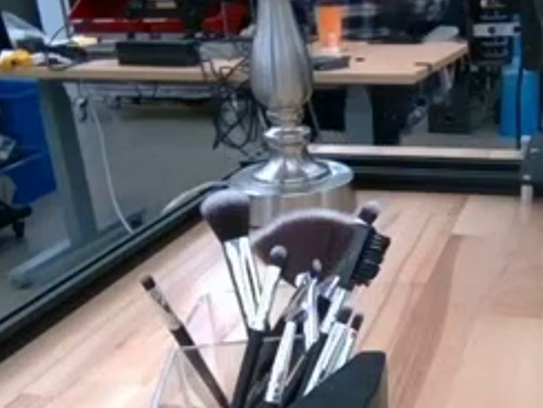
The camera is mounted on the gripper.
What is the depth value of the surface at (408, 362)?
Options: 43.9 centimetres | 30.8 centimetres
43.9 centimetres
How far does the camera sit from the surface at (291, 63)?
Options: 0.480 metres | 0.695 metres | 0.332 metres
0.695 metres
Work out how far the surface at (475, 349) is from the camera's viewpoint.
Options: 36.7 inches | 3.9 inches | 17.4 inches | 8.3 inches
17.4 inches
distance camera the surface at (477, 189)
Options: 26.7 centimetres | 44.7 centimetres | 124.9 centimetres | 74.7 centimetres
74.7 centimetres
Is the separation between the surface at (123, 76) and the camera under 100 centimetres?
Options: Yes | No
No
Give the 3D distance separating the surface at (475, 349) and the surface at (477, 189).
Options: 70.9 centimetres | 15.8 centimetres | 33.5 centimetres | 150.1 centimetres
33.5 centimetres
